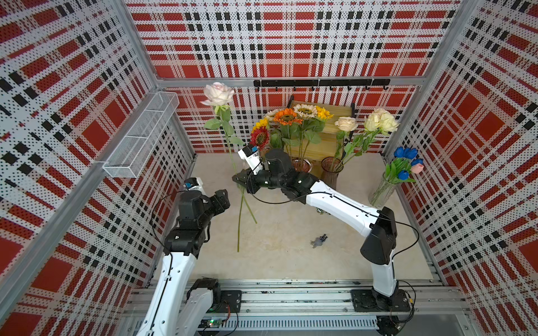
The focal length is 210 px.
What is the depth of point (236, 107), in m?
1.048
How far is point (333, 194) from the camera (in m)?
0.536
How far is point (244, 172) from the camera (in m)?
0.656
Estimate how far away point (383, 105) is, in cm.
104.1
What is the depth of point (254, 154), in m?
0.635
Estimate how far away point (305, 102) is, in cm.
101.3
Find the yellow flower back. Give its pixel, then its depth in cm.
(264, 121), 75.4 cm
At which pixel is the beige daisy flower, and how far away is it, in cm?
(307, 112), 74.9 cm
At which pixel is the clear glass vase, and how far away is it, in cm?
(386, 189), 90.3 cm
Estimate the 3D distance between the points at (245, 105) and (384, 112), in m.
0.641
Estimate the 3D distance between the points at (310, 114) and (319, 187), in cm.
31.6
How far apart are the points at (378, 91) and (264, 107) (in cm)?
55.9
